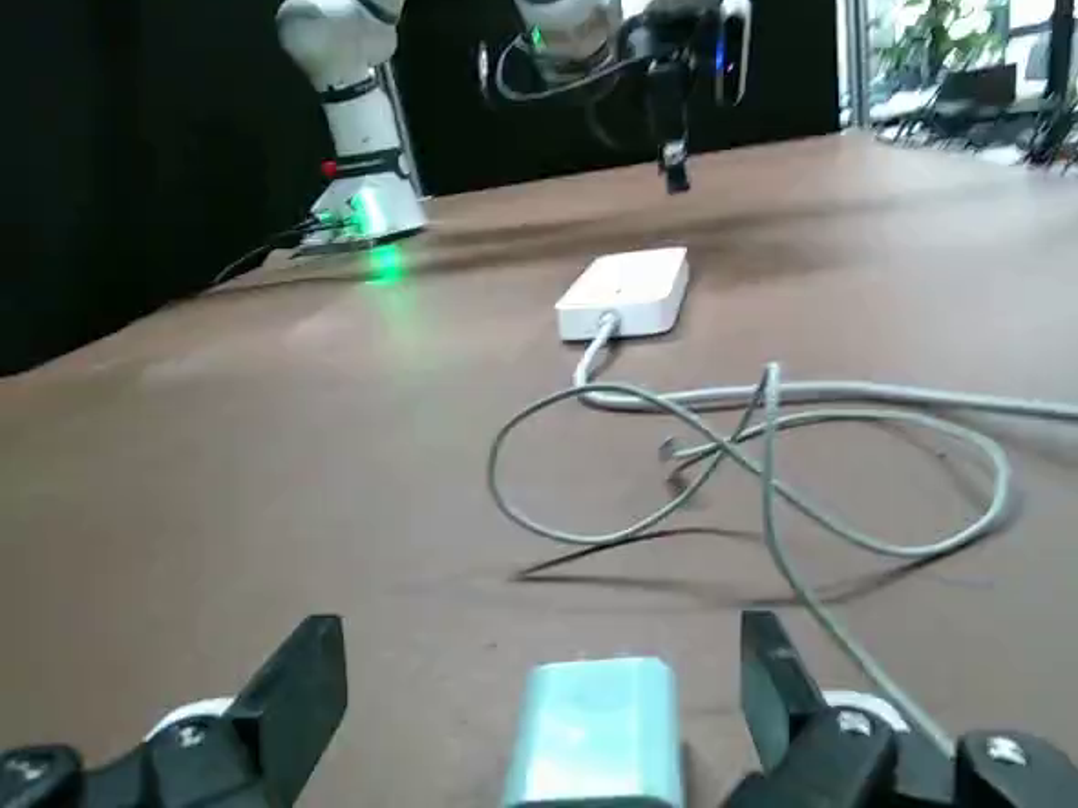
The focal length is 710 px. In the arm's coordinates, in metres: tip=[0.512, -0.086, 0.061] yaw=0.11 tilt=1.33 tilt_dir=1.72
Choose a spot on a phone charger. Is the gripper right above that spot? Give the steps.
Phone charger: pixel (598, 743)
Where the gripper would land: (577, 749)
Error right in the picture ~ 0.005 m
Error up in the picture ~ 0.000 m
Picture right, in the arm's axes = (cos(yaw), sin(yaw)) = (cos(0.11), sin(0.11)) = (0.994, 0.110)
Picture up, in the arm's axes = (-sin(yaw), cos(yaw)) = (-0.110, 0.994)
Move = error right * picture right + error up * picture up = 0.005 * (0.994, 0.110) + 0.000 * (-0.110, 0.994) = (0.005, 0.001) m
Target = tip + move = (0.512, -0.086) + (0.005, 0.001) = (0.517, -0.085) m
Distance to move = sqrt(0.005**2 + 0.001**2) = 0.005 m
Lined up (within 0.02 m)? 0.005 < 0.02, so yes
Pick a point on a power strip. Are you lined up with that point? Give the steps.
Power strip: pixel (640, 286)
Where the gripper would land: (577, 749)
Error right in the picture ~ 0.045 m
Error up in the picture ~ 0.414 m
Picture right, in the arm's axes = (cos(yaw), sin(yaw)) = (cos(0.11), sin(0.11)) = (0.994, 0.110)
Picture up, in the arm's axes = (-sin(yaw), cos(yaw)) = (-0.110, 0.994)
Move = error right * picture right + error up * picture up = 0.045 * (0.994, 0.110) + 0.414 * (-0.110, 0.994) = (-0.001, 0.416) m
Target = tip + move = (0.512, -0.086) + (-0.001, 0.416) = (0.511, 0.330) m
Distance to move = sqrt((-0.001)**2 + 0.416**2) = 0.416 m
Lined up (within 0.02 m)? 0.416 >= 0.02, so no
